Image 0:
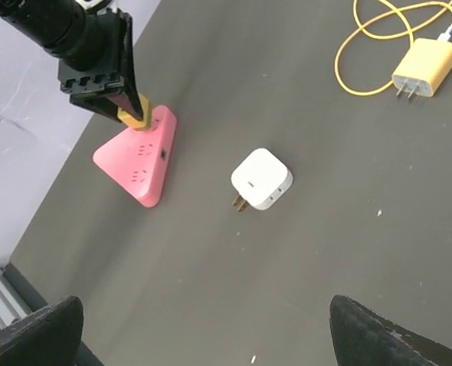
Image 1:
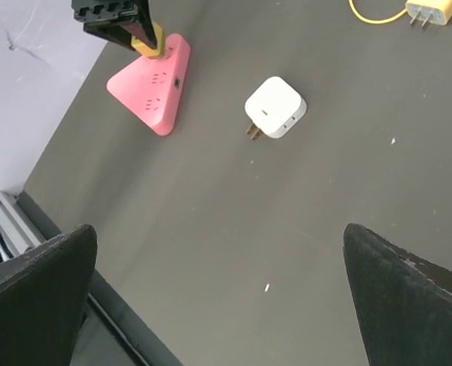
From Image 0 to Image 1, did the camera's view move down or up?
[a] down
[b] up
a
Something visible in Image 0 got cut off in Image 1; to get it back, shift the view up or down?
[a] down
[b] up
b
